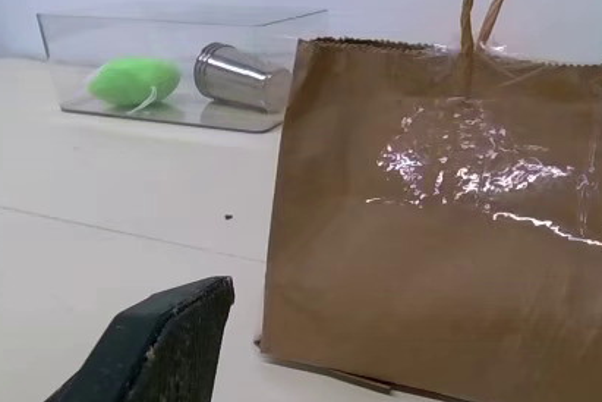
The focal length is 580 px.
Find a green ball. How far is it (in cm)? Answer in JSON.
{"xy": [129, 79], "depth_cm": 58.2}
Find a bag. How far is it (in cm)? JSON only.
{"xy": [470, 197], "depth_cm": 22.9}
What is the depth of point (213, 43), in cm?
54.0
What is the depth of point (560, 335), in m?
0.213
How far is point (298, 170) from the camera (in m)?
0.243
